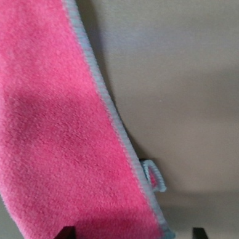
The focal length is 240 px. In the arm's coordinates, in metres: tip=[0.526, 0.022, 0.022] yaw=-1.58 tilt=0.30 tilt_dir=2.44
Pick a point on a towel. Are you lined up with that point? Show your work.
Towel: pixel (51, 142)
Going straight down, the gripper lands at: (136, 235)
Error right in the picture ≈ -0.055 m
Error up in the picture ≈ 0.065 m
Picture right, in the arm's axes = (cos(yaw), sin(yaw)) = (cos(-1.58), sin(-1.58)) = (-0.009, -1.000)
Picture up, in the arm's axes = (-sin(yaw), cos(yaw)) = (1.000, -0.009)
Move = error right × picture right + error up × picture up = -0.055 × (-0.009, -1.000) + 0.065 × (1.000, -0.009) = (0.065, 0.054) m
Goal = tip + move = (0.526, 0.022) + (0.065, 0.054) = (0.591, 0.076) m
Distance to move = √(0.065² + 0.054²) = 0.085 m
Lined up (within 0.02 m)? 0.085 ≥ 0.02, so no
